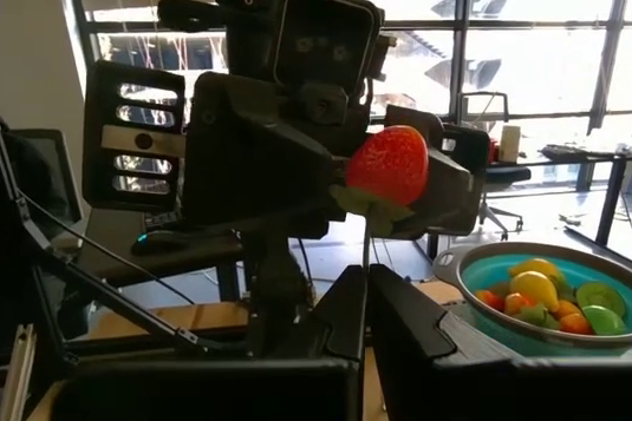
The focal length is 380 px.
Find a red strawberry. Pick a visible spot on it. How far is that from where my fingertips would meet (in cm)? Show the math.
Where the fingertips would meet: at (371, 276), depth ≈ 10.9 cm
Red strawberry: at (386, 170), depth ≈ 11.9 cm
Ahead = object depth - fingertip depth = 11.9 - 10.9 = 1.0 cm
Right of the fingertips ≈ 0.6 cm
Down from the fingertips ≈ -3.1 cm
Total distance = √(ahead² + right² + down²) = √(1.0² + 0.6² + (-3.1)²) = 3.3 cm
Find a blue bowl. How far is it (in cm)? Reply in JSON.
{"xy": [473, 269], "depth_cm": 46.6}
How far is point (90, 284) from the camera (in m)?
0.558
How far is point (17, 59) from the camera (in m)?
2.726
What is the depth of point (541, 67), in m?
3.543
